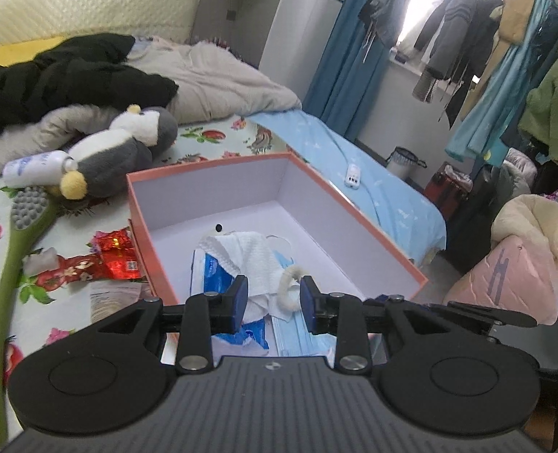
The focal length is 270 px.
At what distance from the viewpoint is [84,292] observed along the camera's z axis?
30.8 centimetres

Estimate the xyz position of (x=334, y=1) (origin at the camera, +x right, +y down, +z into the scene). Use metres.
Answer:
(0.501, -1.957, 1.720)

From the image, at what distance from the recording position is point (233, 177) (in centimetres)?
46.6

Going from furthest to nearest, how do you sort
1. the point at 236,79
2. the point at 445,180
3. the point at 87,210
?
the point at 445,180 → the point at 236,79 → the point at 87,210

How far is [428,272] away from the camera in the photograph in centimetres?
150.0

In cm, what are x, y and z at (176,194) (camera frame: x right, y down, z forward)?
(-16.3, -5.0, 40.9)

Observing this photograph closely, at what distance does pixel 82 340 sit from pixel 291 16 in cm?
226.3

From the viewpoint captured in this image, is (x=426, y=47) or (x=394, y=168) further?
(x=394, y=168)

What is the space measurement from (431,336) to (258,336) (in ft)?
0.937

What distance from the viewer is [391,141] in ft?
7.434

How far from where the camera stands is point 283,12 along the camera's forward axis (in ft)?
5.083

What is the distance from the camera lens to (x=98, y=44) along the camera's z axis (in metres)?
0.584

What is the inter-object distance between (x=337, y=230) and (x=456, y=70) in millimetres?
1225

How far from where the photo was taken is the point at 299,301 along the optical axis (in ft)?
1.203

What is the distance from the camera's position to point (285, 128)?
2.937 ft

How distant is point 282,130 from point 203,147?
0.318 meters

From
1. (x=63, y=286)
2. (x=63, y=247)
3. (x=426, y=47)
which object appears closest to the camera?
(x=63, y=286)

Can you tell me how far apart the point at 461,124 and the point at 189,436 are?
1.440m

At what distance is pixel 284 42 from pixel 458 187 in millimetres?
1674

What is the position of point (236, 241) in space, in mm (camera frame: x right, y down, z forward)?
(-49, 17, 313)

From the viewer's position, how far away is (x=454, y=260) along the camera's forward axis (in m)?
1.537

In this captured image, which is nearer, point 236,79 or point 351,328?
point 351,328

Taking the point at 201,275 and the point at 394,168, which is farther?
the point at 394,168
